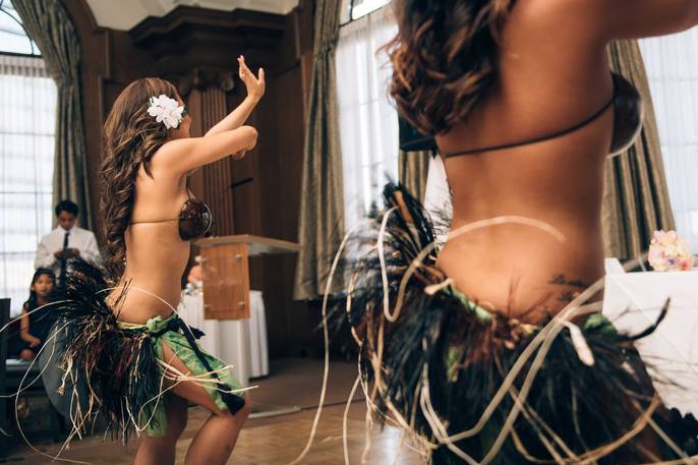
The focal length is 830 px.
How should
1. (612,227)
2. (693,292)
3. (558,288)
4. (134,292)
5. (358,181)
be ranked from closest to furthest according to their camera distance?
(558,288), (134,292), (693,292), (612,227), (358,181)

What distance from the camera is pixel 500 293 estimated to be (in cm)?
123

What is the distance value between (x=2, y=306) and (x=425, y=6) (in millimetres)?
4124

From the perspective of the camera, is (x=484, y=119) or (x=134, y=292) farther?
(x=134, y=292)

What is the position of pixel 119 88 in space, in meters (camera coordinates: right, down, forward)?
(-2.44, -1.54, 8.92)

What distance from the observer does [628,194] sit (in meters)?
6.26

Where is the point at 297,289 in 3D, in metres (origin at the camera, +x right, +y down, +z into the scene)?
(-0.50, 0.56, 8.25)

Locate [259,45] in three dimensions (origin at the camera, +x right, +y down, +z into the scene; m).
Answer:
(-0.95, -2.01, 8.87)

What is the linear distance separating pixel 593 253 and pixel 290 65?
7762 mm

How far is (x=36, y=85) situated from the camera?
8.48m

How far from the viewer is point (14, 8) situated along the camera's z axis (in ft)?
27.6

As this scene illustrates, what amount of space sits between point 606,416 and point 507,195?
0.35 m

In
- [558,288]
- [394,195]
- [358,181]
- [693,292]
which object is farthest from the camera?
[358,181]

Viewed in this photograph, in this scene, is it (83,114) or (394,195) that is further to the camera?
(83,114)

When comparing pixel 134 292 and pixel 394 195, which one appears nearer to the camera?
pixel 394 195

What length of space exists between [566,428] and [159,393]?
1581mm

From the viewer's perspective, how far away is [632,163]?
21.0ft

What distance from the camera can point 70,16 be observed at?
28.4 feet

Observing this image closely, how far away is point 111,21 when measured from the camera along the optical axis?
895 centimetres

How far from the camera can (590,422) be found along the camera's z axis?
3.65ft

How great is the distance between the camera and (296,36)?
8.60 metres

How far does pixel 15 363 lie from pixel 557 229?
4.80 meters

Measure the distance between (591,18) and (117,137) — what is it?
185cm
